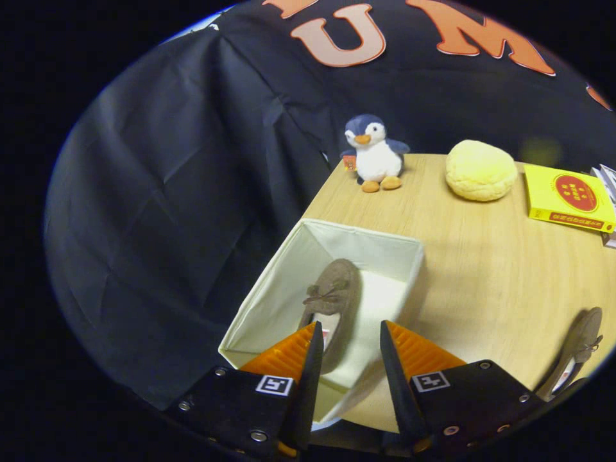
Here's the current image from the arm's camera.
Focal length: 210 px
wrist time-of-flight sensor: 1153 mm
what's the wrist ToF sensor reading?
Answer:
The wrist time-of-flight sensor reads 1153 mm.
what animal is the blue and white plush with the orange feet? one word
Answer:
Penguin
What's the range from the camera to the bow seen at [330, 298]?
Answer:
Approx. 12.9 inches
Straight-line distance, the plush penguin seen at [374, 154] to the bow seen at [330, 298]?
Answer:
Approx. 15.3 inches
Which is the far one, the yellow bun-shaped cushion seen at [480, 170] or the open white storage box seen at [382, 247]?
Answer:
The yellow bun-shaped cushion
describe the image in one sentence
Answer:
A two-fingered gripper is over a white bin holding a brown shoe on a wooden table, with another brown shoe, a plush penguin, a round yellow soft object and a yellow box nearby.
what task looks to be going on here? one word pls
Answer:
Tidying
